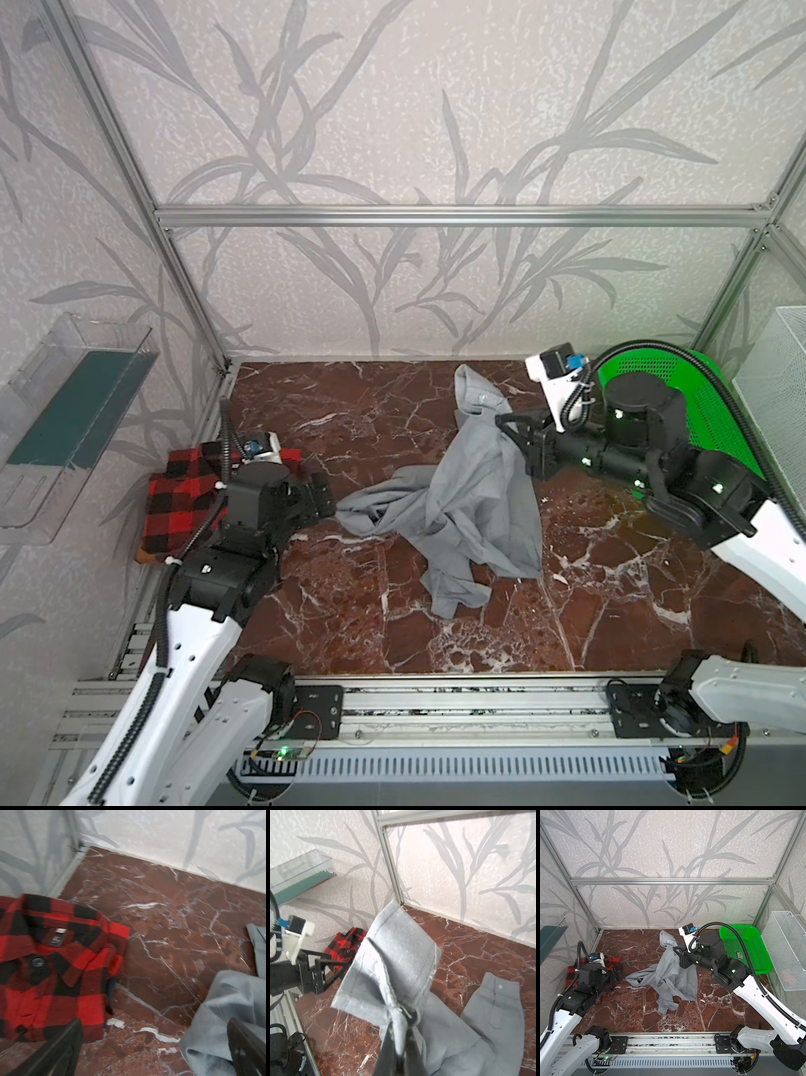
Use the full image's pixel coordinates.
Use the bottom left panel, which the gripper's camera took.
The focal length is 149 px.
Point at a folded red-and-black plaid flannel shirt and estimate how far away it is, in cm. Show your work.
Location: (24, 971)
Edge pixels: (28, 1041), (38, 895)
Size in the image = sqrt((38 - 28)**2 + (1041 - 895)**2) = 146 px
Real size ~ 21.0 cm
Distance from the camera = focal length * real size / size in the image = 149 * 21.0 / 146 = 21.4 cm
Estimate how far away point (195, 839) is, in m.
0.476
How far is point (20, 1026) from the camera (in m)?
0.185
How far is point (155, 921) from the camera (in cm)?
40.2
